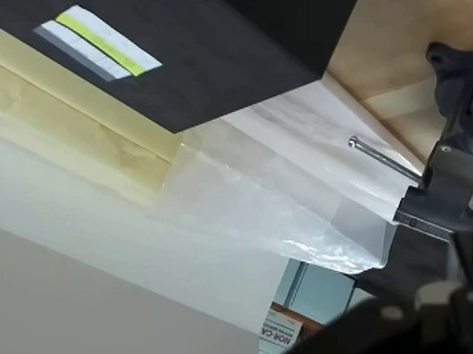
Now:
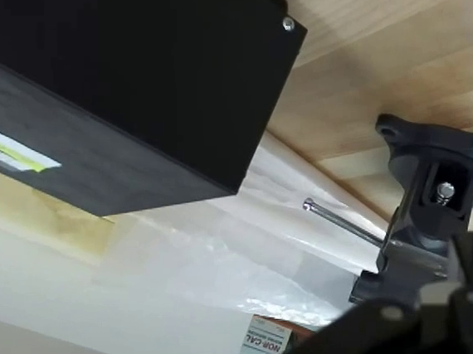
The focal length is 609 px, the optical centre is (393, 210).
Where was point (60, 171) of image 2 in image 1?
[156, 74]
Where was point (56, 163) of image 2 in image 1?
[157, 63]
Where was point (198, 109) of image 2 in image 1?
[293, 3]
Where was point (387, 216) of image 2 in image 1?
[424, 158]
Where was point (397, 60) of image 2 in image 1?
out of view
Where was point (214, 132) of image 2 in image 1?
[305, 24]
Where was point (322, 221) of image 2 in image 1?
[365, 160]
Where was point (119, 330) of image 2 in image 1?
[165, 269]
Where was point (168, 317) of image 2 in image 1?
[210, 261]
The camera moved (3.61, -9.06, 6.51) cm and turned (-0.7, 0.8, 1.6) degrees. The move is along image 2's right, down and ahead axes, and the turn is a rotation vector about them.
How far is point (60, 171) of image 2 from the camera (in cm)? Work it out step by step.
Match in image 1: (156, 74)
Lens distortion: small
Without the rotation = (156, 74) rotated by (0.7, -0.8, -1.6) degrees = (142, 72)
Parallax in y = 72 - 171 = -99 px
Pixels from centre = 72 - 210 = -138 px
Depth = (focal length * move down - pixels from centre * move ahead) / parallax = (609 * (-9.06) - (-138) * 6.51) / (-99) = (-5517.54 - (-898.38)) / (-99) = -4619.16 / (-99) = 46.7 cm
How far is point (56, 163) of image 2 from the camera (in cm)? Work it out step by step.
Match in image 1: (157, 63)
Lens distortion: small
Without the rotation = (157, 63) rotated by (0.7, -0.8, -1.6) degrees = (142, 61)
Parallax in y = 61 - 163 = -102 px
Pixels from centre = 61 - 210 = -149 px
Depth = (focal length * move down - pixels from centre * move ahead) / parallax = (609 * (-9.06) - (-149) * 6.51) / (-102) = (-5517.54 - (-969.99)) / (-102) = -4547.55 / (-102) = 44.6 cm
